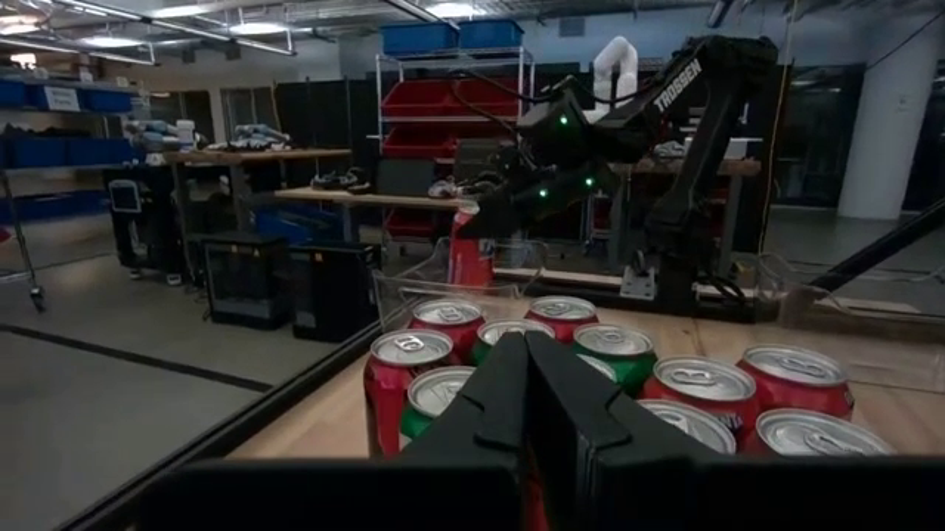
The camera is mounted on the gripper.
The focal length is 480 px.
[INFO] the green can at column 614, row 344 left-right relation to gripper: right
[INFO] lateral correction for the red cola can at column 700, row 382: right
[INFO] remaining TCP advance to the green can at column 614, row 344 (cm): 18.8
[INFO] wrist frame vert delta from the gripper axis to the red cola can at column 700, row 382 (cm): down: 9.7
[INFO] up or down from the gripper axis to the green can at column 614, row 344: down
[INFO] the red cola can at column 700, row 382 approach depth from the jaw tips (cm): 13.6
